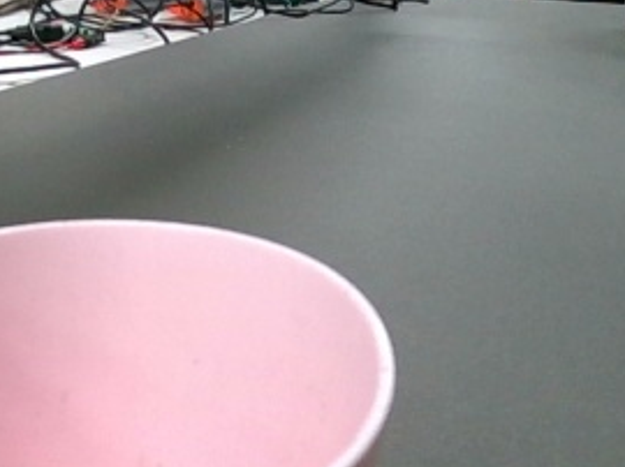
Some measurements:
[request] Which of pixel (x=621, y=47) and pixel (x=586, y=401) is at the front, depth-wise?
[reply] Going with pixel (x=586, y=401).
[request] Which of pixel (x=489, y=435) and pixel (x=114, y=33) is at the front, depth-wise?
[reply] Going with pixel (x=489, y=435).
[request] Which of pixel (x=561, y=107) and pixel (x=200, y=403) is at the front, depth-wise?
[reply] Going with pixel (x=200, y=403).
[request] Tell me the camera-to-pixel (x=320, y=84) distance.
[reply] Depth: 75.7 cm.
